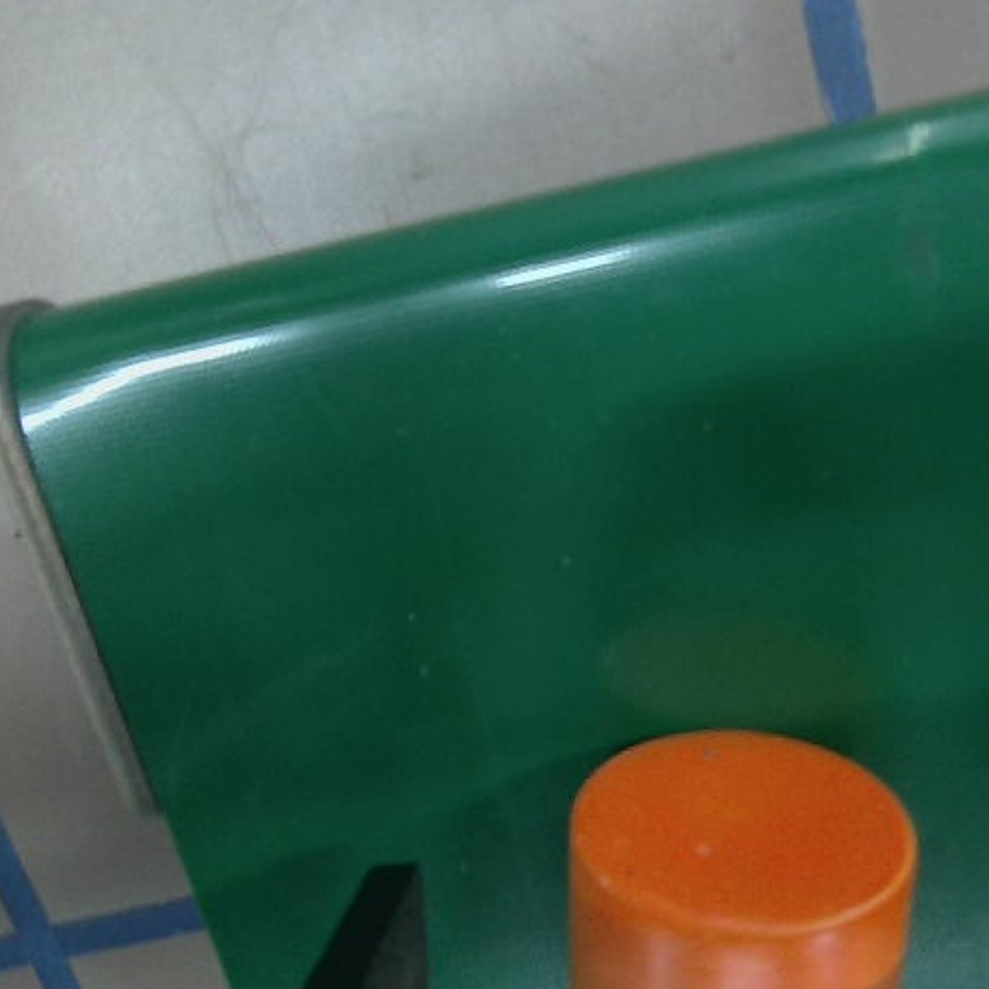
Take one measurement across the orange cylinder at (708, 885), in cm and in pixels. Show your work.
Actual size ≈ 4.6 cm
Edge pixels: (570, 885), (914, 885)
Size in the image = 914 - 570 = 344 px
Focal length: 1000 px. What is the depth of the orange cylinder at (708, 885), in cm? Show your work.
Depth = focal length * actual size / size in the image = 1000 * 4.6 / 344 = 13.4 cm
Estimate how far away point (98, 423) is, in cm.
14.3
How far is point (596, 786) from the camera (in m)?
0.145
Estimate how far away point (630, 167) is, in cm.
20.0
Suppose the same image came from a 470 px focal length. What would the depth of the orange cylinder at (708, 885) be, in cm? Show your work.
Depth = focal length * actual size / size in the image = 470 * 4.6 / 344 = 6.3 cm
